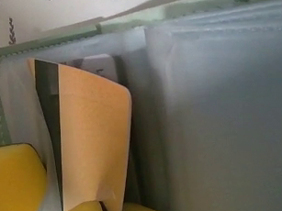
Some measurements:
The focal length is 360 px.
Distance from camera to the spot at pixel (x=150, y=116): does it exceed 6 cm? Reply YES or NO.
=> YES
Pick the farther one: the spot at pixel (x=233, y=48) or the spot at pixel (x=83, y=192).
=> spot at pixel (x=83, y=192)
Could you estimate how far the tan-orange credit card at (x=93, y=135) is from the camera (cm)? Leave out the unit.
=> 9.2
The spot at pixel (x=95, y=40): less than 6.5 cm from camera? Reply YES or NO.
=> NO
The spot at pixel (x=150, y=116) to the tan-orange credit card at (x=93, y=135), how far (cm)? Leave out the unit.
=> 1.5
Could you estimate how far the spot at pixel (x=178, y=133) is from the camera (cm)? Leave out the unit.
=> 8.6
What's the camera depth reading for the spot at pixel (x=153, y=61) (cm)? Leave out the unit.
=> 8.8
